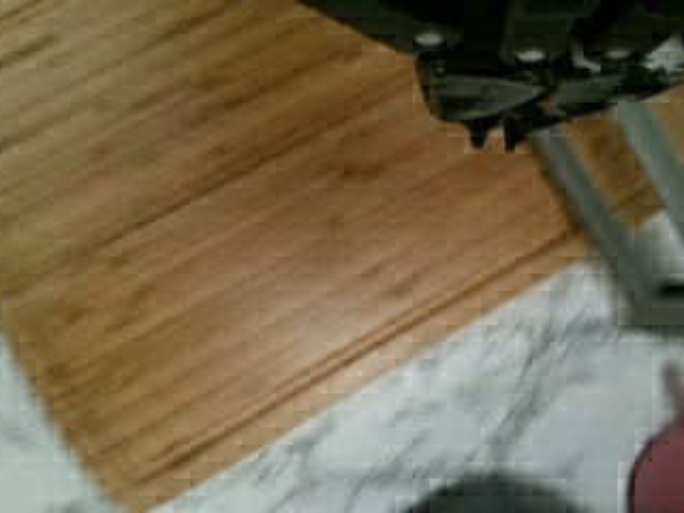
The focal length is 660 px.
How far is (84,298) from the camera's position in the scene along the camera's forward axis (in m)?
0.372

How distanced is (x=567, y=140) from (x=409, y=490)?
22.4 cm

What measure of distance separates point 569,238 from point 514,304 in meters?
0.051

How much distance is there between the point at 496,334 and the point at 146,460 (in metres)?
0.210

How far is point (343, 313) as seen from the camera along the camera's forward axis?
371 millimetres

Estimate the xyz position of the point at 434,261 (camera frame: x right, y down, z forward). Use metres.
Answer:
(0.053, 0.003, 0.374)

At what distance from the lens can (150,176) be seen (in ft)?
1.234

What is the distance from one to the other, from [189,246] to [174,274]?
0.017 metres

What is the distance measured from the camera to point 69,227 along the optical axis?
1.228 feet

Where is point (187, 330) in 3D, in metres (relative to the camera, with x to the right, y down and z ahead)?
(-0.085, 0.041, 0.371)

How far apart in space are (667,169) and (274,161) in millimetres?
209

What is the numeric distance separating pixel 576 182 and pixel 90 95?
0.277m

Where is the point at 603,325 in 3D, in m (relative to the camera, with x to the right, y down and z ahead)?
(0.158, 0.042, 0.392)

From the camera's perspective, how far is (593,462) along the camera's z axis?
384 mm

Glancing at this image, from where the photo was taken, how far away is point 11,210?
1.231 ft

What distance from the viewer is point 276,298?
372 millimetres

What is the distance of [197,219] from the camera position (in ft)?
1.228

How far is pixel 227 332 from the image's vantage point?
0.371m
